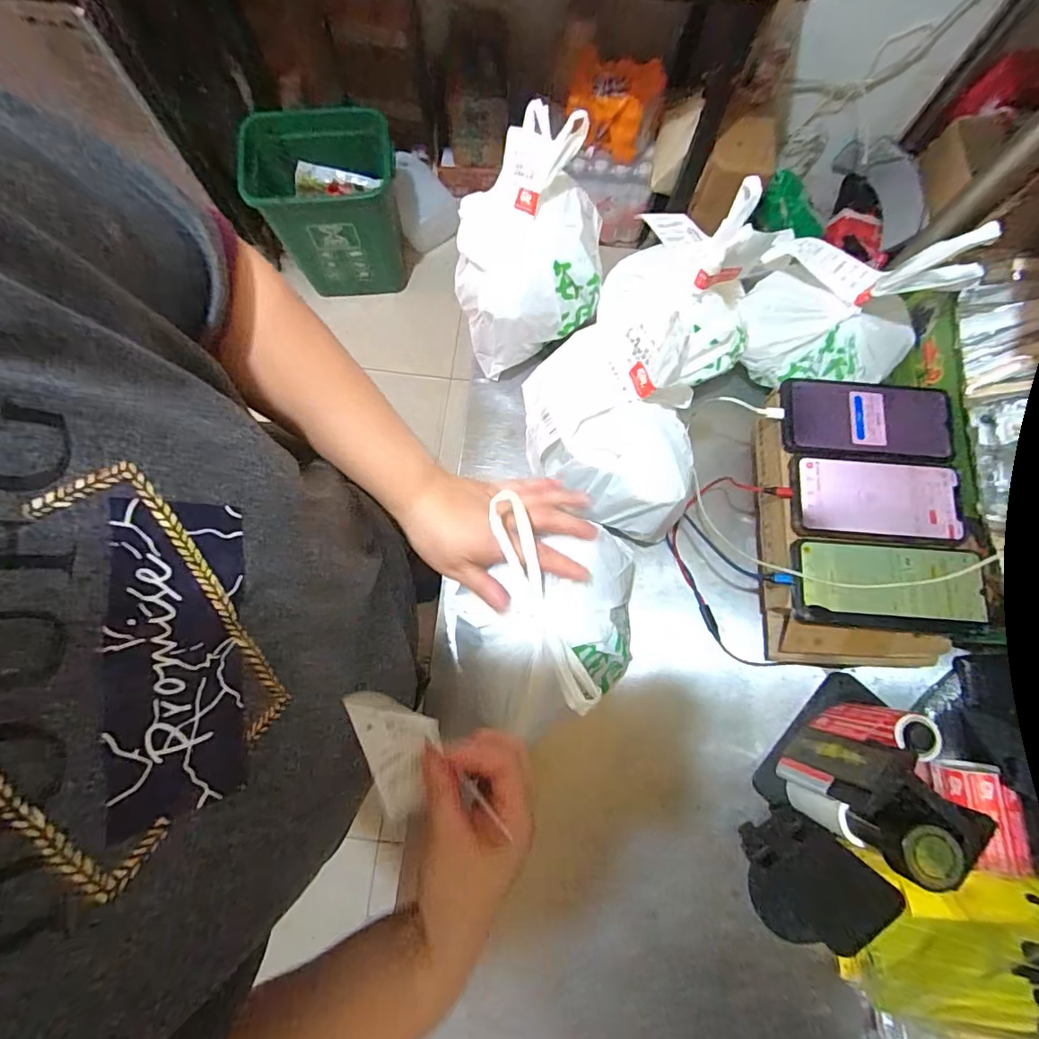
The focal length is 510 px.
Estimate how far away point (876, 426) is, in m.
0.498
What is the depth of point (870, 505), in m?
0.478
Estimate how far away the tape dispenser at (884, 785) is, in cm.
45.1
